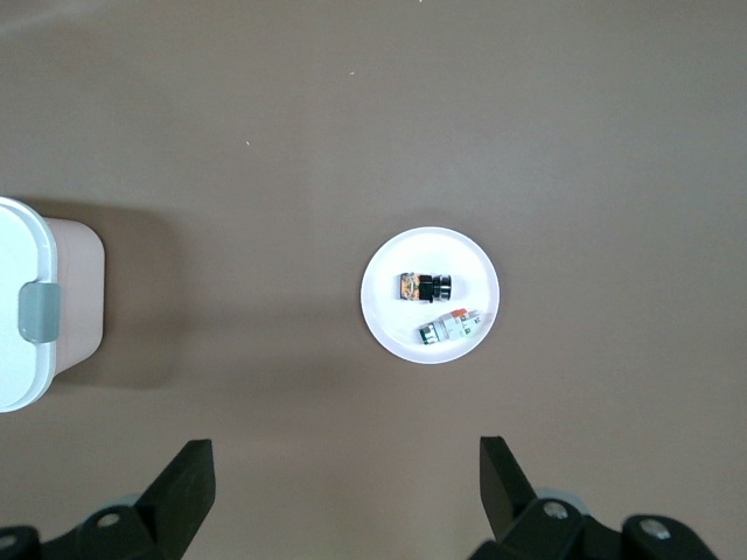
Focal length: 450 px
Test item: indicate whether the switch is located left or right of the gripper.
right
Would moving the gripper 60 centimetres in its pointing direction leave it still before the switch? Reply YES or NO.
NO
